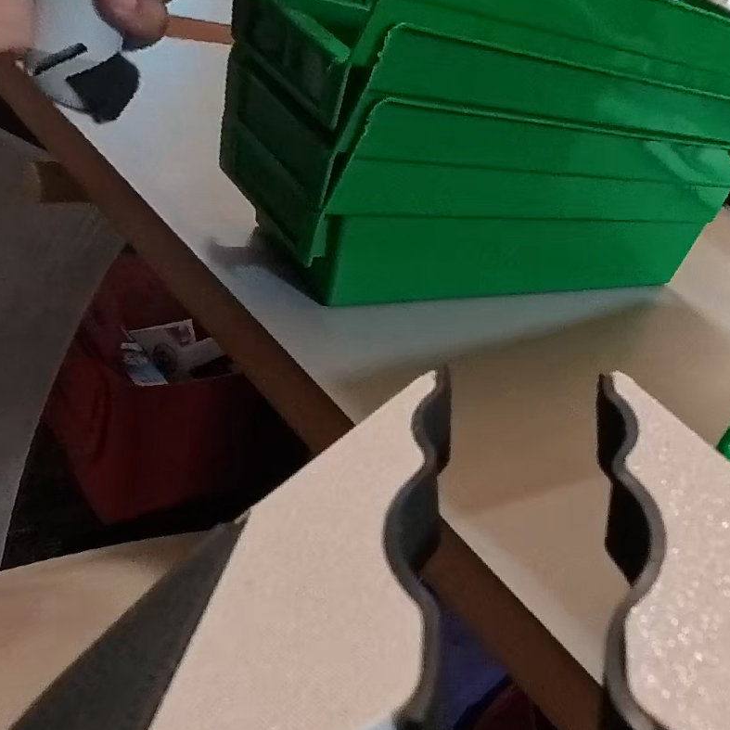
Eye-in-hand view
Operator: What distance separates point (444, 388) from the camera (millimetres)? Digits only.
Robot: 131
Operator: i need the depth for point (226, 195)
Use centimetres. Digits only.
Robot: 44.1
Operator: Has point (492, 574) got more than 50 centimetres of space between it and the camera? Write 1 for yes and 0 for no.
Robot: 0
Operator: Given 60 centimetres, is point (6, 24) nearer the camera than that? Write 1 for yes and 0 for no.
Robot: 1
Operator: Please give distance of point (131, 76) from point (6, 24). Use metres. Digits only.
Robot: 0.048
